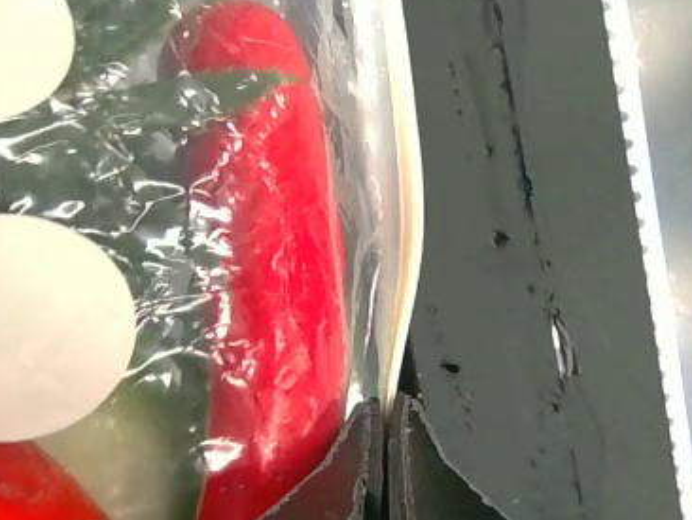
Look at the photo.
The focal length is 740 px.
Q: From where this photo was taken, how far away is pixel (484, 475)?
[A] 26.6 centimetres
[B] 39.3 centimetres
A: [A] 26.6 centimetres
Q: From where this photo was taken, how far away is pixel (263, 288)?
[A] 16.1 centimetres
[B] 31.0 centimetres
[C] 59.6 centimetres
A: [A] 16.1 centimetres
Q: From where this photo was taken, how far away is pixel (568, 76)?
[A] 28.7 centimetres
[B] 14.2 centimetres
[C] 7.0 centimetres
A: [A] 28.7 centimetres
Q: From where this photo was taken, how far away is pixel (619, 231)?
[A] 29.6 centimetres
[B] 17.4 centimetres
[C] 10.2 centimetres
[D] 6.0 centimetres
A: [A] 29.6 centimetres
